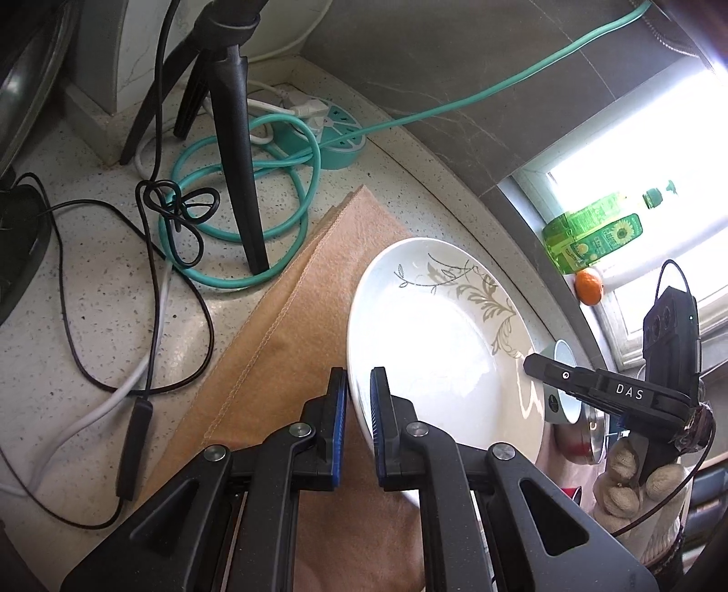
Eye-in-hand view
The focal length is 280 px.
what is distance of point <355, 247> to the camera
Report lengths in metres. Reply in plain English.
Answer:
Maybe 0.222m.
what is distance of point <323, 157> to the camera
Report lengths in metres. Reply in plain English.
Answer:
Maybe 0.270m.
what is distance of point <419, 309> to the camera
Report lengths in metres. Reply in plain English.
Answer:
Maybe 0.178m.
what is distance of point <428, 486> to the camera
Report lengths in metres. Reply in plain English.
Answer:
Maybe 0.055m.
